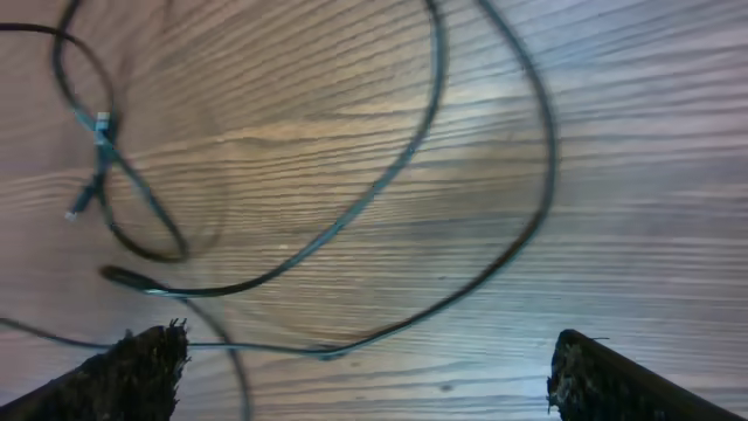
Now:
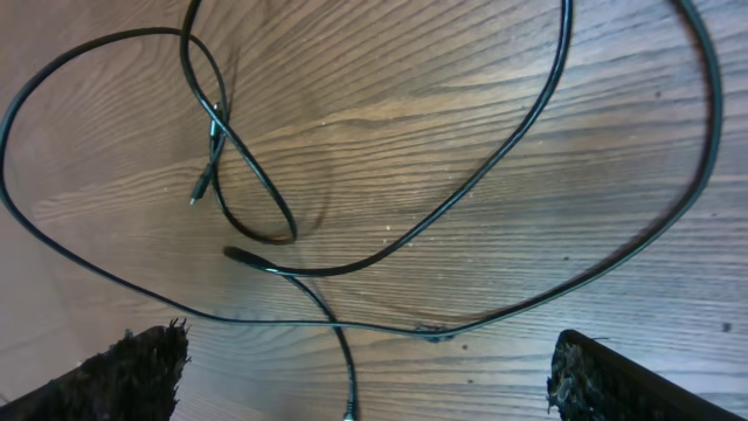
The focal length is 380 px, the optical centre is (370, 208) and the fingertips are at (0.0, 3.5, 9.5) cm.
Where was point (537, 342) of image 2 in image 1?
[419, 356]
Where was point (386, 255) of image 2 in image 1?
[276, 275]
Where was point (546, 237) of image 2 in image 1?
[425, 258]
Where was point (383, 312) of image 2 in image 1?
[277, 332]
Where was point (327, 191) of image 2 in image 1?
[223, 209]
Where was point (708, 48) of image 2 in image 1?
[547, 100]
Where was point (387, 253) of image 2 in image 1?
[277, 272]
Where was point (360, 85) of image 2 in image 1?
[258, 105]
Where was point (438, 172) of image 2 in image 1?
[331, 194]
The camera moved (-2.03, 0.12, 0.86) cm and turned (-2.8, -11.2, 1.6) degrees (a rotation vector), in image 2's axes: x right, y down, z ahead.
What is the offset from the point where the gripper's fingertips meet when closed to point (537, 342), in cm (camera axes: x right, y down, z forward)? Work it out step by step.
Match in image 1: (419, 356)
Lens distortion: small
With the camera's turn undone = (419, 356) rotated by (2.8, 11.2, -1.6) degrees = (500, 339)
Parallax in x = 500 − 537 = -37 px
Pixels from centre = 500 − 370 = 130 px
Depth = (focal length × move right − pixels from centre × move ahead) / parallax = (380 × (-2.03) − 130 × 0.86) / (-37) = (-771.4 − 111.8) / (-37) = -883.2 / (-37) = 23.9 cm
Right of the camera = (x − centre x) × depth / focal length = (537 − 370) × 23.9 / 380 = 10.5 cm
Down from the camera = (y − centre y) × depth / focal length = (342 − 208) × 23.9 / 380 = 8.4 cm
From the fingertips = (right, down, depth) − fingertips = (10.5, 8.4, 23.9) − (0.0, 3.5, 9.5) = (10.5, 4.9, 14.4) cm
Between the fingers? no
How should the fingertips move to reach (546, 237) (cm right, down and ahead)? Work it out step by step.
Match in image 1: (425, 258)
Lens distortion: small
With the camera's turn undone = (425, 258) rotated by (2.8, 11.2, -1.6) degrees = (505, 238)
Parallax in x = 505 − 546 = -41 px
Pixels from centre = 505 − 370 = 135 px
Depth = (focal length × move right − pixels from centre × move ahead) / parallax = (380 × (-2.03) − 135 × 0.86) / (-41) = (-771.4 − 116.1) / (-41) = -887.5 / (-41) = 21.6 cm
Right of the camera = (x − centre x) × depth / focal length = (546 − 370) × 21.6 / 380 = 10.0 cm
Down from the camera = (y − centre y) × depth / focal length = (237 − 208) × 21.6 / 380 = 1.6 cm
From the fingertips = (right, down, depth) − fingertips = (10.0, 1.6, 21.6) − (0.0, 3.5, 9.5) = (10.0, -1.9, 12.1) cm
Between the fingers? no
